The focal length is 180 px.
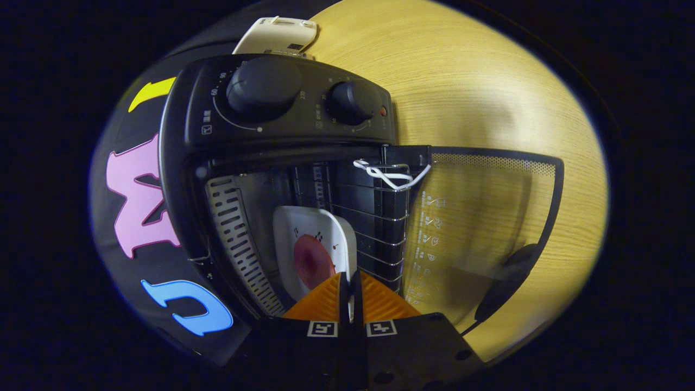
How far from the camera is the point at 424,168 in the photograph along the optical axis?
0.130 m

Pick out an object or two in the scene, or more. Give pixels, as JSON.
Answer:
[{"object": "wire rack", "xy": [380, 228]}, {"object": "toaster oven", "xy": [282, 163]}, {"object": "wooden table", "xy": [461, 81]}, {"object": "slotted metal side wall", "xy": [239, 244]}]

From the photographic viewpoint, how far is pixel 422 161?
13.0cm

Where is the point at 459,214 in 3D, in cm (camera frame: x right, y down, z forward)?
(10.0, 1.8, 14.2)

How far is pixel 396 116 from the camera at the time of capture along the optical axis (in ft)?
0.547

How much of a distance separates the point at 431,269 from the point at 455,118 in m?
0.186

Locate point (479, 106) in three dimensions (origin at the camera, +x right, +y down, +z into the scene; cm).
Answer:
(12.2, -10.1, 10.9)

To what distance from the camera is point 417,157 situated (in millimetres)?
130

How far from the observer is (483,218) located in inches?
4.98

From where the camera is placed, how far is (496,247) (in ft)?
0.392

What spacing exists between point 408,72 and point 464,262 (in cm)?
24.8

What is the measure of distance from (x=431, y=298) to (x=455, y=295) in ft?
0.113

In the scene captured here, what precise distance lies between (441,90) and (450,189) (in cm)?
11.9

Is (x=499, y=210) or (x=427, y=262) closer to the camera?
(x=499, y=210)

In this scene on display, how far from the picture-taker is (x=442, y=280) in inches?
6.34

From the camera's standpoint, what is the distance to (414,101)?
150 mm

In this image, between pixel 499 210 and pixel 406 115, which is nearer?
pixel 499 210
